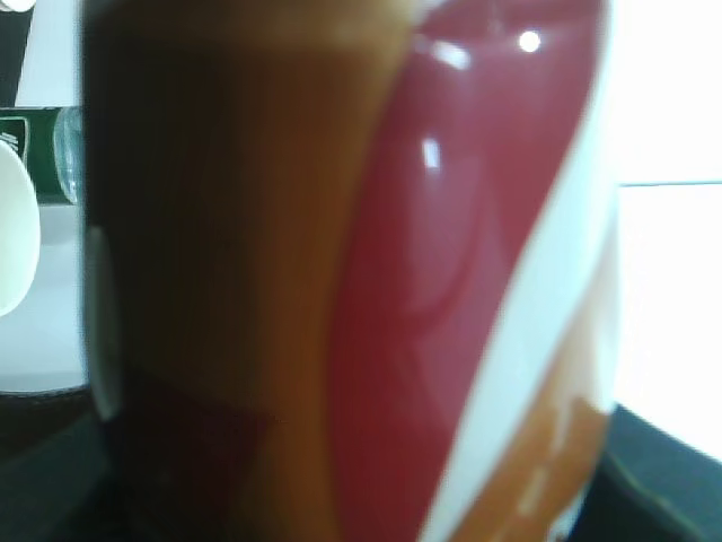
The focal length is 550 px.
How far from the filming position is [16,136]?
38.8cm

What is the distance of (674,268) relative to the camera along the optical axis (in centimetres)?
49.5

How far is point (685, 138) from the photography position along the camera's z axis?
1.706 feet

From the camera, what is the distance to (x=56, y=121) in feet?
1.29

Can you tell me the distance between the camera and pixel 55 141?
389mm

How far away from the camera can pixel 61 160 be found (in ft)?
1.27

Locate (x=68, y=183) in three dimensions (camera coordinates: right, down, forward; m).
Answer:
(-0.204, -0.046, 0.386)

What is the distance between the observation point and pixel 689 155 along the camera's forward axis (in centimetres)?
51.6

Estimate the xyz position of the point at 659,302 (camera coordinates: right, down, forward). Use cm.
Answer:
(25.9, 4.5, 48.9)

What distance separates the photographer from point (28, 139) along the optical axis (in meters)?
0.39

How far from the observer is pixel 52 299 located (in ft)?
1.35
